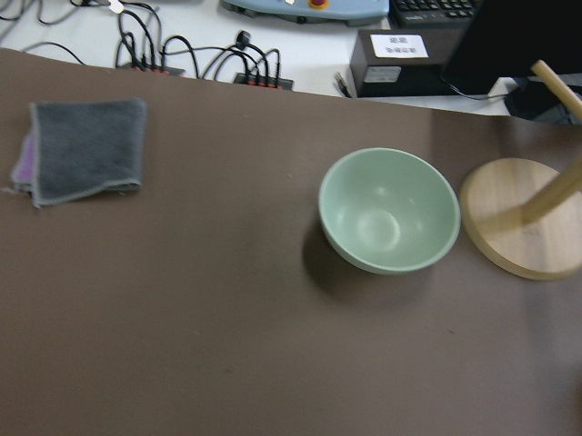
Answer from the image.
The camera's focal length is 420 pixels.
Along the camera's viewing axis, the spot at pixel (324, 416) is 36.0cm out.
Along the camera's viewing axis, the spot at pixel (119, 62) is 66.5cm out.
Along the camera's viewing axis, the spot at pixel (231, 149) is 48.1cm out.
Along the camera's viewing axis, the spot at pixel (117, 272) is 40.3cm out.
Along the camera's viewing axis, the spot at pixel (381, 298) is 41.4cm out.
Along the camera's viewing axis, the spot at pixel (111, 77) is 51.7cm out.
